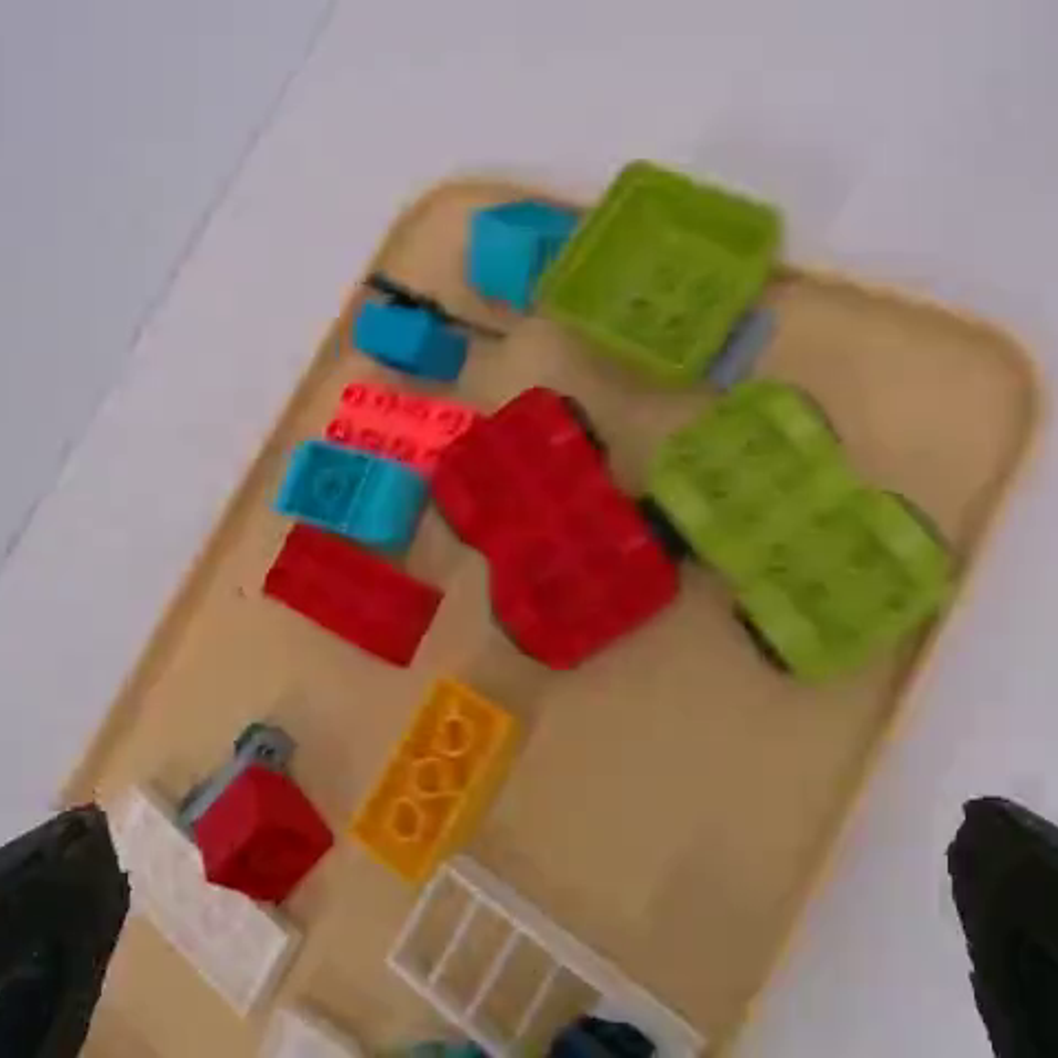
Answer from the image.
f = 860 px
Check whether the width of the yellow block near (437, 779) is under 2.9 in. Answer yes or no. Yes.
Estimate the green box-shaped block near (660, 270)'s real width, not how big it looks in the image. 2.6 in.
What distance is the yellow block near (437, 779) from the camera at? 11.6 in.
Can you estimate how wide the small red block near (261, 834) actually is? 1.7 in.
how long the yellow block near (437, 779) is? 2.6 in.
